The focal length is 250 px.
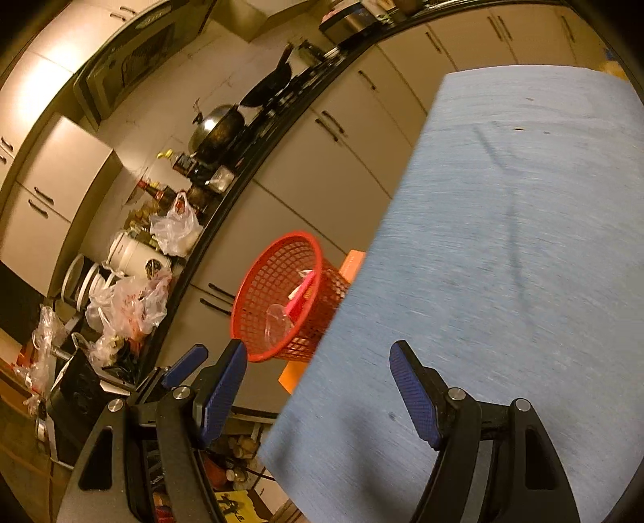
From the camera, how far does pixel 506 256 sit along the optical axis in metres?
0.155

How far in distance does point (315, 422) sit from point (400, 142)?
4.472ft

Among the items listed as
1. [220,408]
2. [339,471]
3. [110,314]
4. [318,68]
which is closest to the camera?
[220,408]

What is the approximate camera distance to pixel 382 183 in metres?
1.119

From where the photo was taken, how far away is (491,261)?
16.3cm

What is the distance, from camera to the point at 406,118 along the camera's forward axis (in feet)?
3.754

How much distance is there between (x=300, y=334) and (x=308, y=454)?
0.146m

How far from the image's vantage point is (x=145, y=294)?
24.76 inches

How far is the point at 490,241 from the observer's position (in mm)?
170

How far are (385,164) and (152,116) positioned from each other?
4.083 ft

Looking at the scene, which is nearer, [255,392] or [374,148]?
[255,392]

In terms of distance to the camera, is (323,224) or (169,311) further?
(323,224)

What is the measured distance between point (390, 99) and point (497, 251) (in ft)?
4.324

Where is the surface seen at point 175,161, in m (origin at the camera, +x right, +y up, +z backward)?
(-0.511, 0.420, -0.712)

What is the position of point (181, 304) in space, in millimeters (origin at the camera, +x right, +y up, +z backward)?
(-431, -86, -696)

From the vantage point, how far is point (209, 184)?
747 millimetres

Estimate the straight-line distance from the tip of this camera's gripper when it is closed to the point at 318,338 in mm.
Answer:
200

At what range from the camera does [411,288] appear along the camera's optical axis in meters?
0.207

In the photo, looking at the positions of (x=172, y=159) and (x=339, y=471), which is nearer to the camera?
(x=339, y=471)

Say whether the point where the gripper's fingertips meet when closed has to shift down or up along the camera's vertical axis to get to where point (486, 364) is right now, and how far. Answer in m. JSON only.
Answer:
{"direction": "down", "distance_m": 0.024}

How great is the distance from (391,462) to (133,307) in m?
0.844

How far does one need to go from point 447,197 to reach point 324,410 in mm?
241

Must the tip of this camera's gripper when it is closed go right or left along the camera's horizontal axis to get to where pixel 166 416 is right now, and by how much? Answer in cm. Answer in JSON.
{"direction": "left", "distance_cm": 5.1}

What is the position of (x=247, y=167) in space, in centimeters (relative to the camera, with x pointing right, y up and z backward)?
(-22.8, 35.8, -72.7)

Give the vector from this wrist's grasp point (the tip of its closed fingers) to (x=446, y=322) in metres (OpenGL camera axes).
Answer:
(0.098, 0.002, -0.041)

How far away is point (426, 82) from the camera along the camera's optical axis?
1.009m

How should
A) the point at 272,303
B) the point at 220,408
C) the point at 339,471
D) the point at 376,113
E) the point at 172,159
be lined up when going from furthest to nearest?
1. the point at 376,113
2. the point at 172,159
3. the point at 272,303
4. the point at 339,471
5. the point at 220,408
